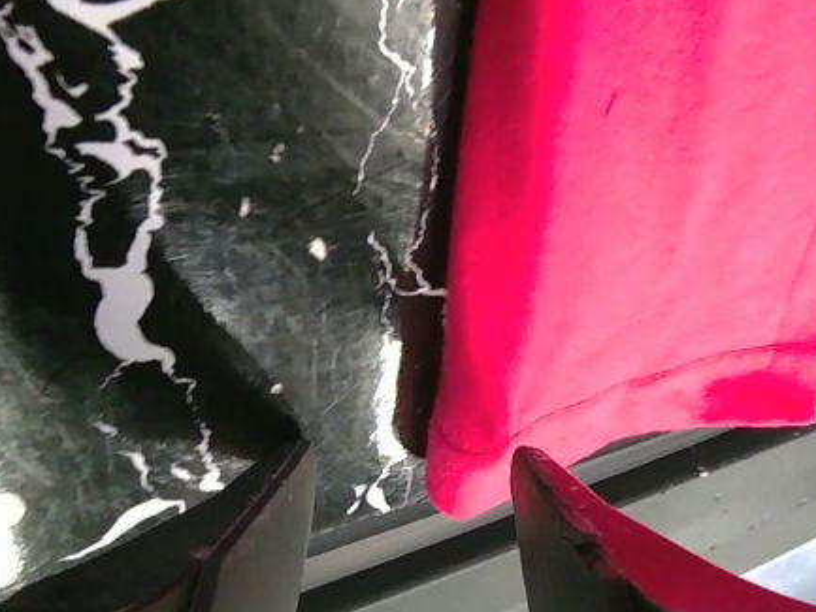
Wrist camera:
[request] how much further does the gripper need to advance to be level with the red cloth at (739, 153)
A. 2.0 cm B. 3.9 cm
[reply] B
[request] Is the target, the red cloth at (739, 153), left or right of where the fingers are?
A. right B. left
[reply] A
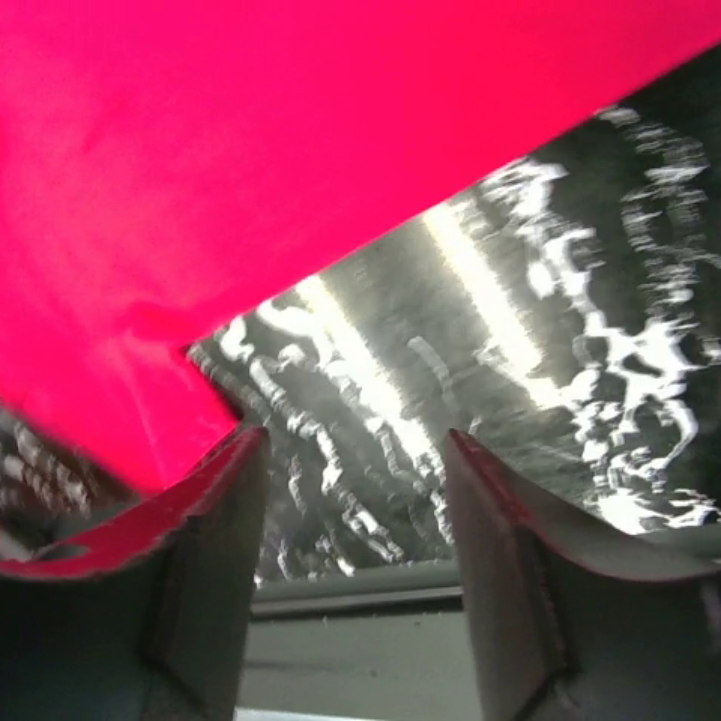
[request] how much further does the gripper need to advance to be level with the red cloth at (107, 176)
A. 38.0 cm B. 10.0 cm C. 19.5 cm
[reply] C
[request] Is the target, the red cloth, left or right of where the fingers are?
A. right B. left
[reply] B
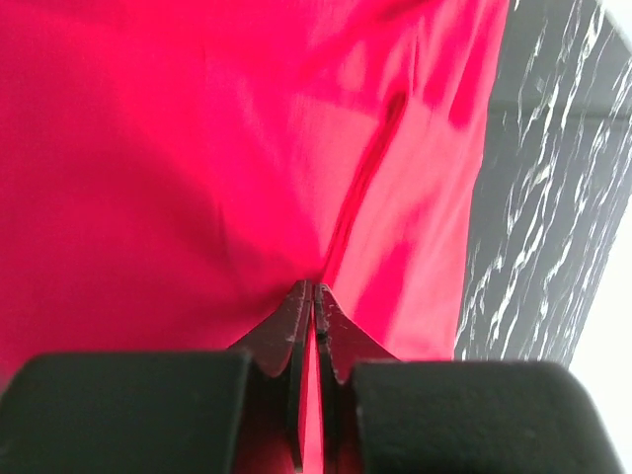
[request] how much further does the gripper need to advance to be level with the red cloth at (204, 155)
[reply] 0.9 cm.
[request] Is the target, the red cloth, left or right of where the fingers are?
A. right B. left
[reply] B
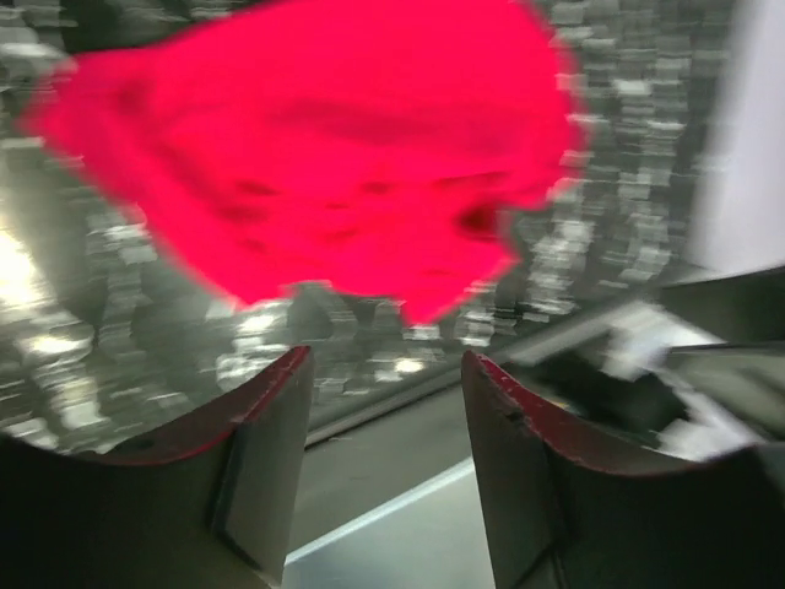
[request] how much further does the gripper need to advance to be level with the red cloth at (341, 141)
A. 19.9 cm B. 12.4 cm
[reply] A
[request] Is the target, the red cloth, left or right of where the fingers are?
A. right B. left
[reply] B
